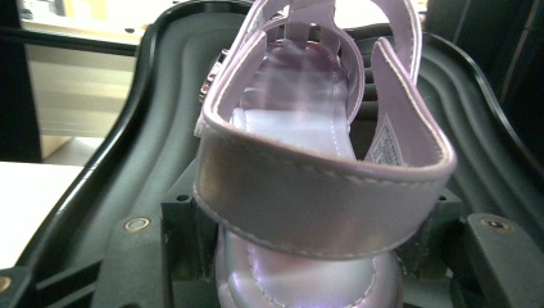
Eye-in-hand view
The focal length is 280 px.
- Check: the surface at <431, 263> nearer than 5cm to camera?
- no
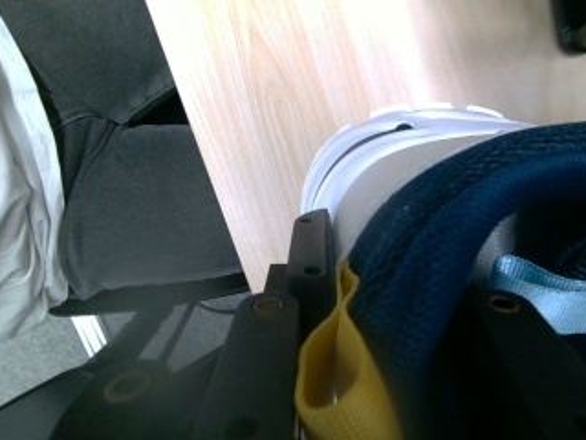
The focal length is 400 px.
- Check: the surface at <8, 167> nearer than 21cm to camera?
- no
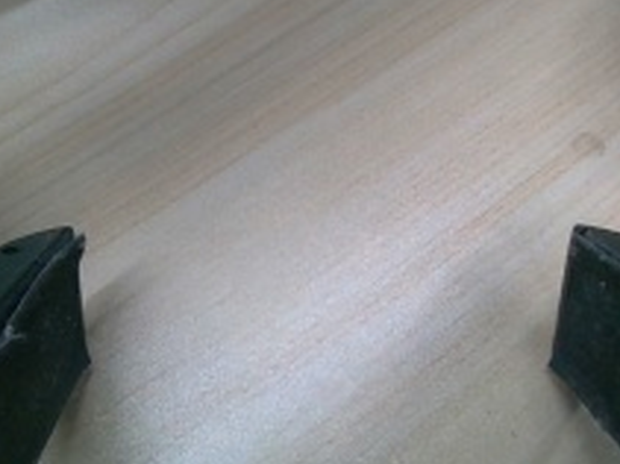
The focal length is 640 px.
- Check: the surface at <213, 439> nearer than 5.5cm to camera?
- no
